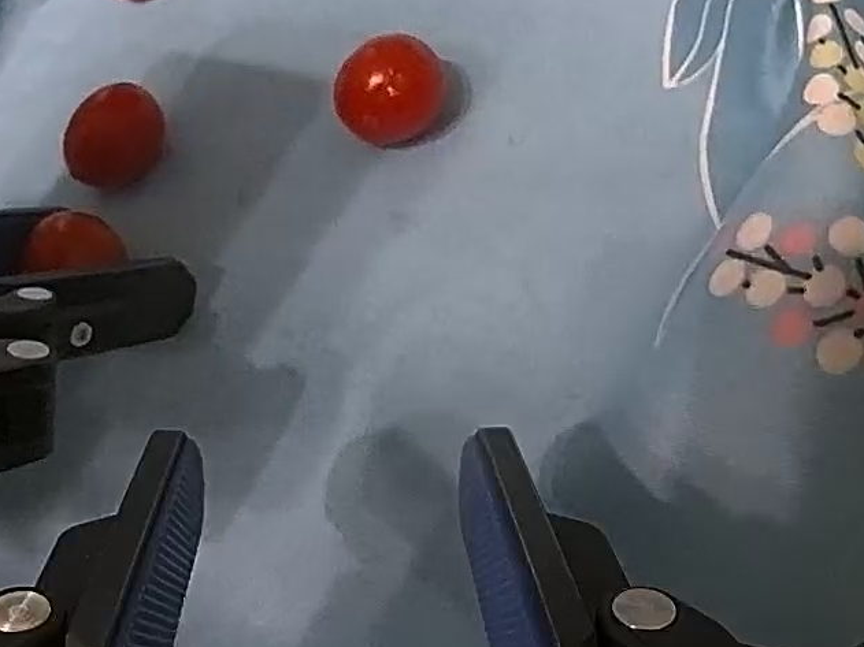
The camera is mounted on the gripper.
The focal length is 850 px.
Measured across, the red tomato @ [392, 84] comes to 27 mm.
